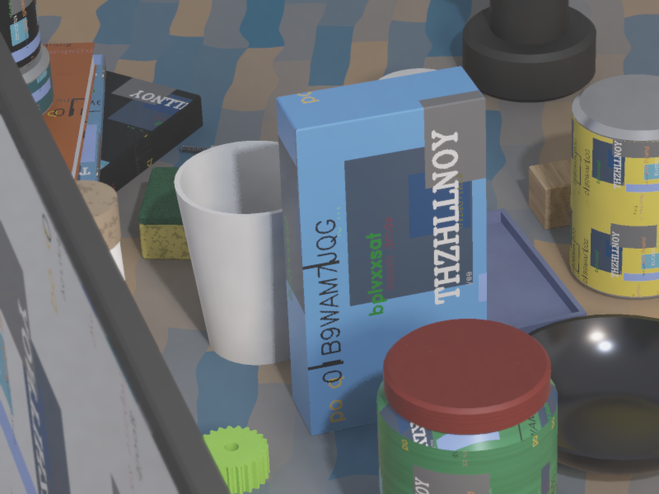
Which sits further from the lens, the box at <377, 229> or the point at <100, 173>?

point at <100, 173>

Tell me the distance from the viewpoint to the gear at <240, 457>. In meters, please. Leave out the unit.

1.28

For the jar at <467, 412> and the cup at <238, 248>, whose distance to the camera is larger?

cup

Roughly how far is the point at <275, 459> from the gear at <240, 457> in the actual scene in meters? Leave out the unit.

0.03

From the camera, how far is the point at <14, 22> in meters? Leave out the unit.

1.49

Compute the depth of the point at <590, 129> in camera coordinates. In meters, please. Leave out the unit.

1.38

